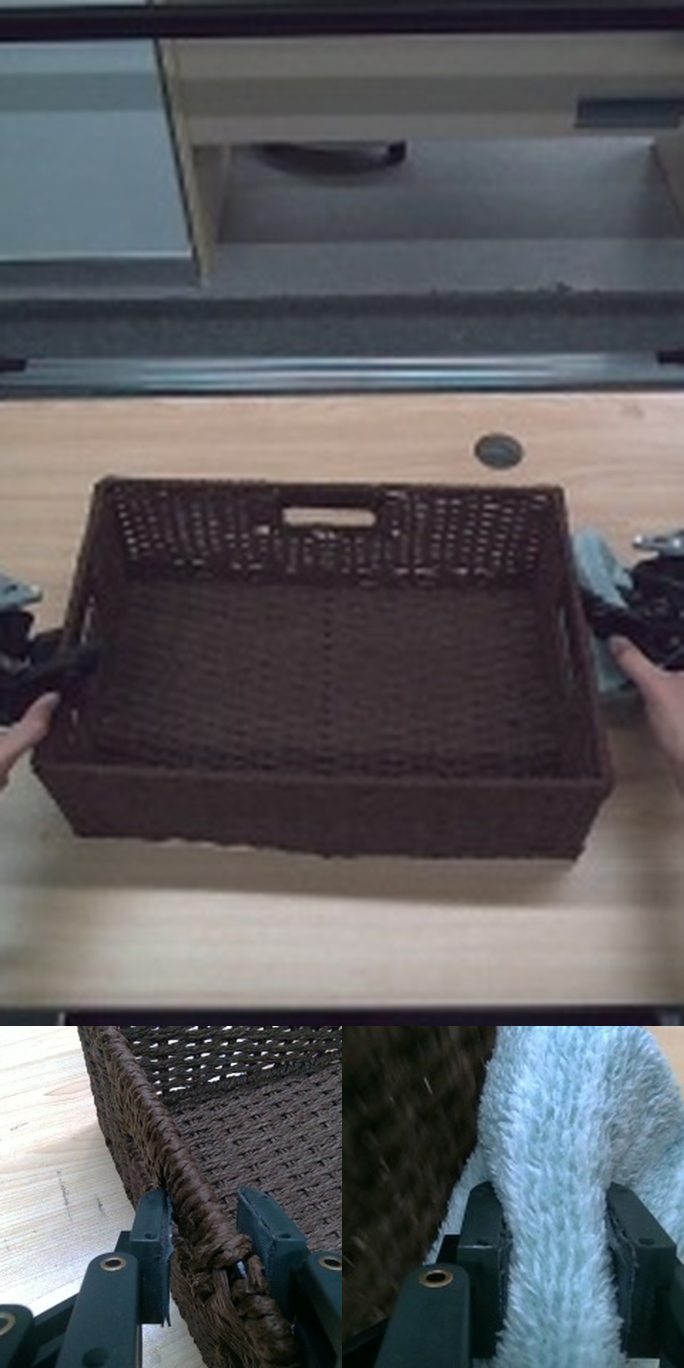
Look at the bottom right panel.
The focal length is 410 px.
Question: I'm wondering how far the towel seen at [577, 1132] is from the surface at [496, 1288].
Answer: Roughly 35 mm in a straight line.

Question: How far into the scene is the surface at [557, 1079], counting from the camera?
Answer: Roughly 85 mm.

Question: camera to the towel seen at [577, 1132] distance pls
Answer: 83 mm, roughly.

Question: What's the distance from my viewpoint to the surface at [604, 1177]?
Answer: Around 88 mm.

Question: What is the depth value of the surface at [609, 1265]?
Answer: It's about 81 mm away.

